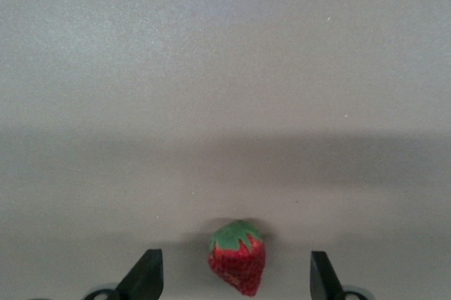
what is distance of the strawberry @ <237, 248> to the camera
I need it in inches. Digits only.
6.4

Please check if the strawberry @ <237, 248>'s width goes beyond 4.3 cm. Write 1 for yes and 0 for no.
0

